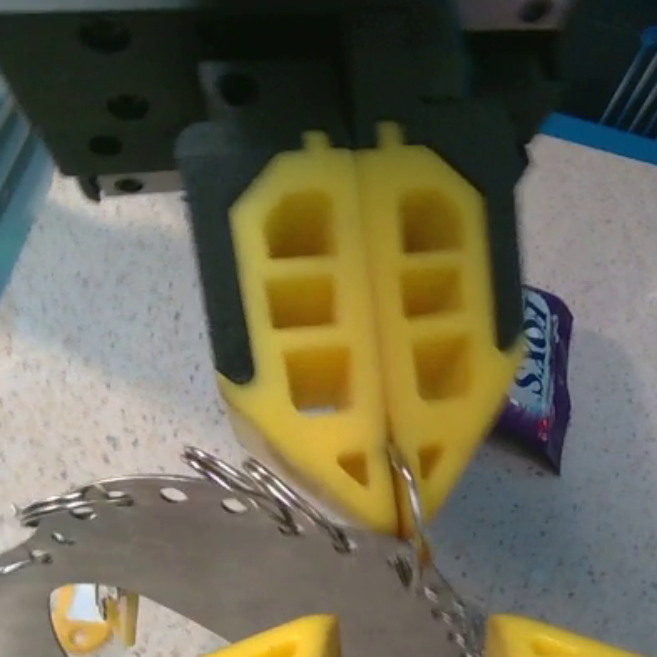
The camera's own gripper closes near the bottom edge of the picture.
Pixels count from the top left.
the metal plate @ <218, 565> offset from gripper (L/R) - left: 36 millimeters
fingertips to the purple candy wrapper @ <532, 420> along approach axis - 258 millimeters
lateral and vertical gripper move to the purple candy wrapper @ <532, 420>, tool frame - right: 69 millimeters / down: 97 millimeters
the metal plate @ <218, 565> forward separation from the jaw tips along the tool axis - 28 millimeters
